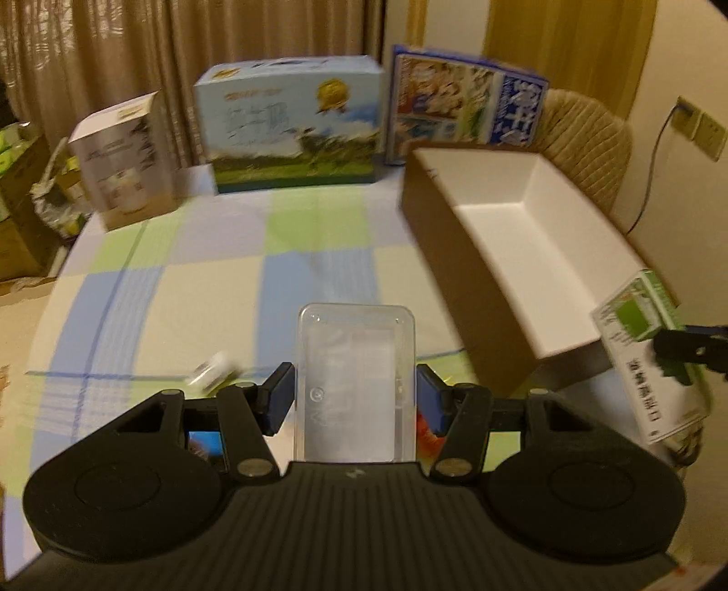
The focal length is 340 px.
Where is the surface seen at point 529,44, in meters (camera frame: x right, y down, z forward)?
(0.350, -0.494, 0.484)

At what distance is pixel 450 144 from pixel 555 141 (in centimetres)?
36.7

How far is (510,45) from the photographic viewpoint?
19.20 inches

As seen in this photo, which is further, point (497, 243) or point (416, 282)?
point (497, 243)

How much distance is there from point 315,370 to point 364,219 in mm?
381

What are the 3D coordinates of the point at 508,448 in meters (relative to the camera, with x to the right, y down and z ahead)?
(0.149, 0.155, 0.281)

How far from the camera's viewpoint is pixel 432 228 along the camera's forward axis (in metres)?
0.395

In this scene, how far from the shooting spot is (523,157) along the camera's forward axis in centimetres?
47.8

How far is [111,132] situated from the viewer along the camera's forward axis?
0.351 meters

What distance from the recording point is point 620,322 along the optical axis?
0.186 metres

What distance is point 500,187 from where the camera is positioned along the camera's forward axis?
20.43 inches

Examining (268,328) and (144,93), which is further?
(144,93)

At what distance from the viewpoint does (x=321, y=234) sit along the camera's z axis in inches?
18.61

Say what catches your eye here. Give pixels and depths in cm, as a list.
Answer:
- small white bottle [210,372]: 30.3 cm

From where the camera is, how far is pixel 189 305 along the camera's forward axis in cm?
37.9

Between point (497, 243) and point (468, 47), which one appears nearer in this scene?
point (497, 243)

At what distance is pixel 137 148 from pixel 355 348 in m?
0.463

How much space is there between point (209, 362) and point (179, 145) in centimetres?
133.2
